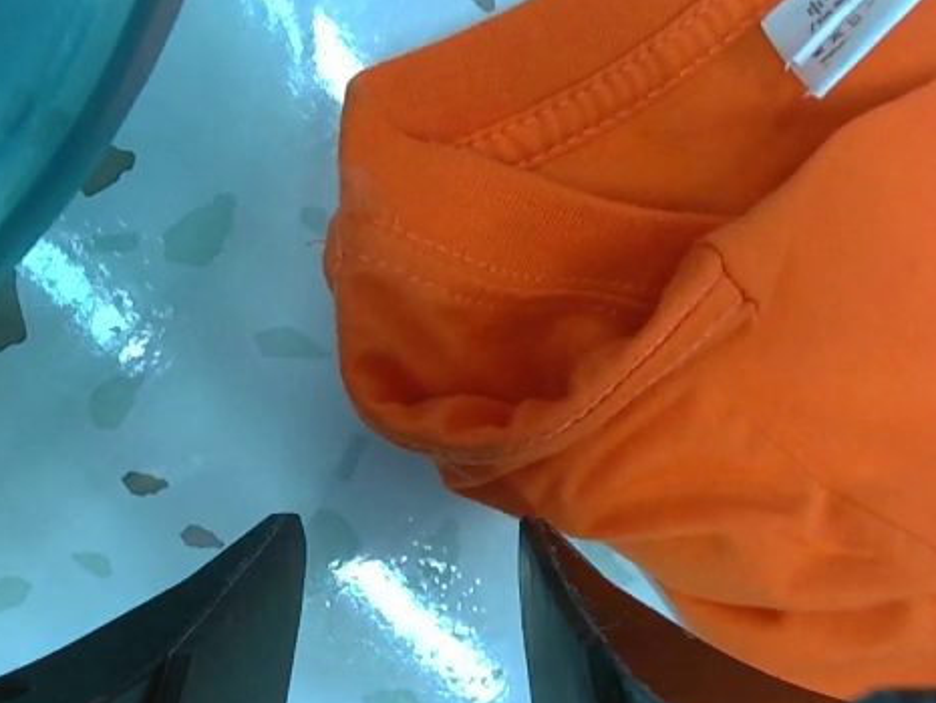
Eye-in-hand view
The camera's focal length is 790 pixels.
Operator: Determine whether the orange cloth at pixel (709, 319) is positioned to the right of the gripper in the frame.
Robot: yep
Operator: fingertips to the orange cloth, forward component along the gripper's axis only?
Robot: 3.1 cm
